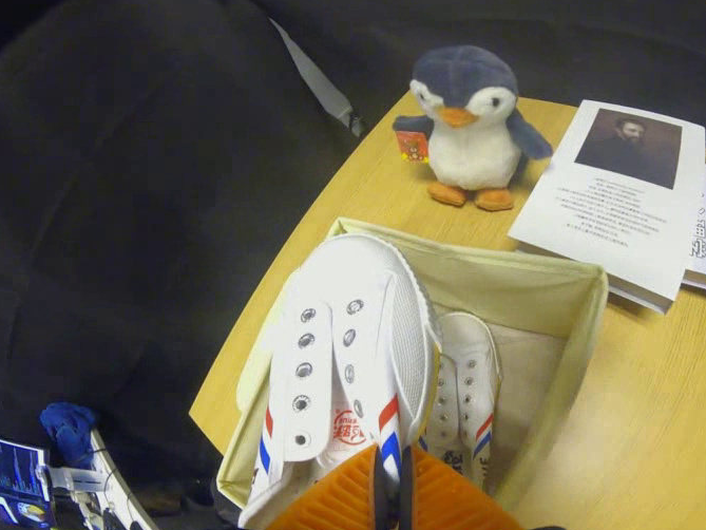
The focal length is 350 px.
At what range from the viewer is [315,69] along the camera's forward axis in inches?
30.48

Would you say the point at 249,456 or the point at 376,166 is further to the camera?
the point at 376,166

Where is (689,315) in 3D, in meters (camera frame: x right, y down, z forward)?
(0.331, 0.041, 0.219)

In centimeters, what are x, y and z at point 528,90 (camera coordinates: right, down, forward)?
(28.8, -37.2, 48.5)

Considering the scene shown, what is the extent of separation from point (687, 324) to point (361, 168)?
0.529 metres

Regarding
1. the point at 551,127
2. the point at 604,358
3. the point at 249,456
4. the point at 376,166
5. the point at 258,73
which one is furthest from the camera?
the point at 258,73

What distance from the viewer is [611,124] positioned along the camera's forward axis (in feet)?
0.942

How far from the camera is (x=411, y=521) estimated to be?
0.069 m

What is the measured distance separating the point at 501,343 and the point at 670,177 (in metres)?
0.268

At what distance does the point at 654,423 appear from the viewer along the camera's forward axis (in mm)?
197

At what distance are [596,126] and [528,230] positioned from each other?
0.193m

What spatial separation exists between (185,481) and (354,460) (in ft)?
4.275

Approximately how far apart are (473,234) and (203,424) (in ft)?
1.769

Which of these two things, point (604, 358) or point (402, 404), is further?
point (604, 358)

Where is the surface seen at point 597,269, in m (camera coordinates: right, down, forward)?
(0.132, -0.002, 0.155)

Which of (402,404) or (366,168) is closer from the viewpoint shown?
(402,404)

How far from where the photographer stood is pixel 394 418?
0.115 m

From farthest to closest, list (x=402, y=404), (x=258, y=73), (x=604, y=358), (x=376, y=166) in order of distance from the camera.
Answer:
(x=258, y=73) > (x=376, y=166) > (x=604, y=358) > (x=402, y=404)

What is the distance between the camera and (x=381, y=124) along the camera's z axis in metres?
0.600

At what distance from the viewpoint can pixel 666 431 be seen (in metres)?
0.186

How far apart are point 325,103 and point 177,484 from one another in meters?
1.493

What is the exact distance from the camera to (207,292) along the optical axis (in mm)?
829

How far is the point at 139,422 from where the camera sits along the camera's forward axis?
767 millimetres
